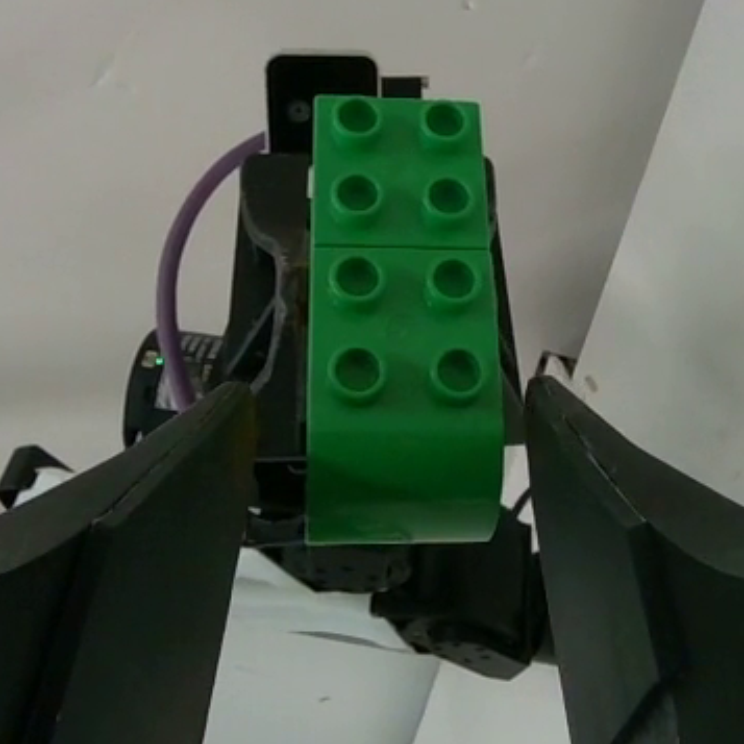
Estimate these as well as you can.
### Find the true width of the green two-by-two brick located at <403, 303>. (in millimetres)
31 mm

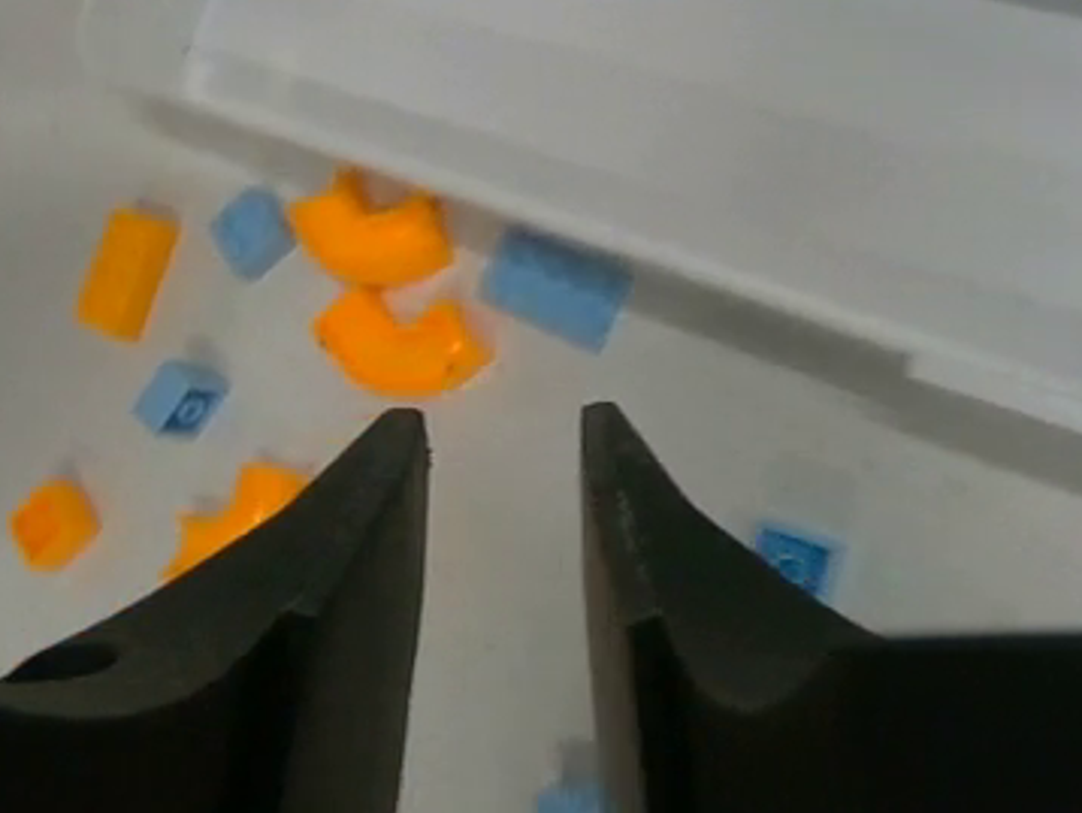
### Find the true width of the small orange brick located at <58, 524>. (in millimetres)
22 mm

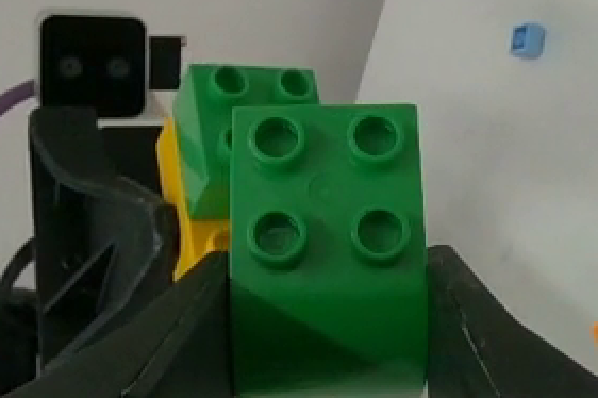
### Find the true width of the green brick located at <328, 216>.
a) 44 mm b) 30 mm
b

